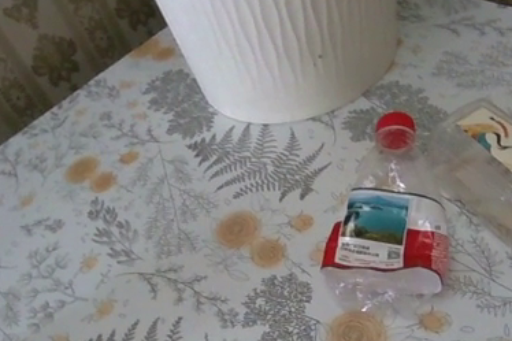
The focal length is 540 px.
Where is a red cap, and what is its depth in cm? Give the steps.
Position in the image: (389, 139)
Edges: (377, 130), (415, 130)
Apparent size = 415 - 377 = 38 px
True size: about 3.1 cm
Depth = focal length * true size / apparent size = 540 * 3.1 / 38 = 44.1 cm
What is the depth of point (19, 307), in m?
0.48
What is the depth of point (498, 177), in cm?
37.0
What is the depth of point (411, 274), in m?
0.36
